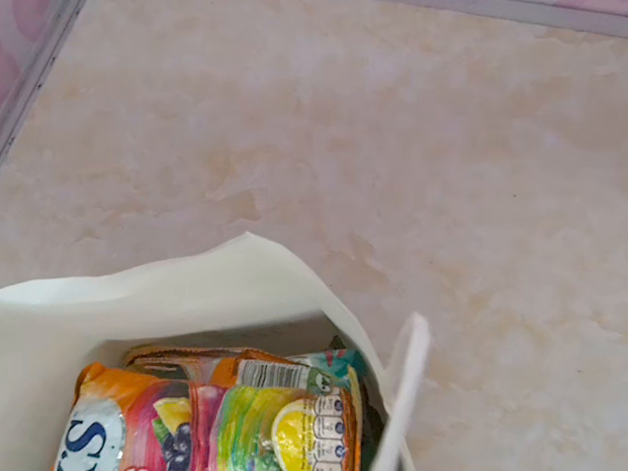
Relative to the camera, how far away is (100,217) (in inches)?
20.63

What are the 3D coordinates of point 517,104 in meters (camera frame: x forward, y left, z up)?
(0.488, -0.166, 0.097)

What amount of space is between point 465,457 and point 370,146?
247mm

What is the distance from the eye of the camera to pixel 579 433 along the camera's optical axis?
0.384 meters

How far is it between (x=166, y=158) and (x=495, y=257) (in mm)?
302

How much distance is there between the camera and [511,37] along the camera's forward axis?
1.683ft

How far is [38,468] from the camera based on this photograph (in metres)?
0.262

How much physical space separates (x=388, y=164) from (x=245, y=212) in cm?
12.8

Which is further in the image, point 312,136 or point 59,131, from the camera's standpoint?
point 59,131

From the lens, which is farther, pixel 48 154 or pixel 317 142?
pixel 48 154

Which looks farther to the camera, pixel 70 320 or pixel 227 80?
pixel 227 80

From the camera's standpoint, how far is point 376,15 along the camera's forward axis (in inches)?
21.63

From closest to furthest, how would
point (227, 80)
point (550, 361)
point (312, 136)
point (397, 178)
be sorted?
point (550, 361), point (397, 178), point (312, 136), point (227, 80)

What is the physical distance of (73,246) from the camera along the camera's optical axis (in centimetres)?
51.7

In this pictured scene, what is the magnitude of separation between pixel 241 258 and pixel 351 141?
1.017 feet

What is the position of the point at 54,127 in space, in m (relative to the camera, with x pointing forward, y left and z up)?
(0.575, 0.262, 0.100)

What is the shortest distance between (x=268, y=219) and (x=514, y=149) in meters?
0.206

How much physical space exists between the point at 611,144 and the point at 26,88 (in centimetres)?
58.3

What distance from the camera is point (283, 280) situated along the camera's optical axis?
0.218m

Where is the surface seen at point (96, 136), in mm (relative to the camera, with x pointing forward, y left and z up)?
(560, 214, 88)

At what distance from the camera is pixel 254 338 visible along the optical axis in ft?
0.909

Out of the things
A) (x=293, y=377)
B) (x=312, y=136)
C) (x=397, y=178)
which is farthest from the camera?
(x=312, y=136)

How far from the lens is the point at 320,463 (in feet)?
0.704
